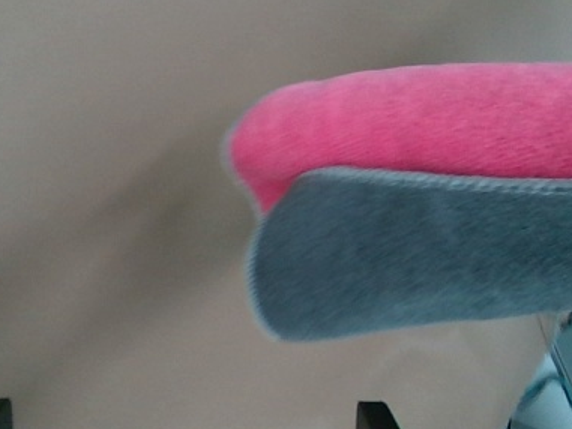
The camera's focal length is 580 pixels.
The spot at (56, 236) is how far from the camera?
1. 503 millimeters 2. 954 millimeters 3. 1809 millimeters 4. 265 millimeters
1. 503 millimeters
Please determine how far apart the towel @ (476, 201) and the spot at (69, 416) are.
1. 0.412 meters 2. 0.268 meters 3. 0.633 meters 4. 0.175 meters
1. 0.412 meters
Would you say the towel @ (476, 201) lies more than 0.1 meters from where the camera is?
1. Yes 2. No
1. Yes
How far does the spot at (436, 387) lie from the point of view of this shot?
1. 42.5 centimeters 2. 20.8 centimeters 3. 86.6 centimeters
3. 86.6 centimeters
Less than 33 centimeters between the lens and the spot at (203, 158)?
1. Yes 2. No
2. No
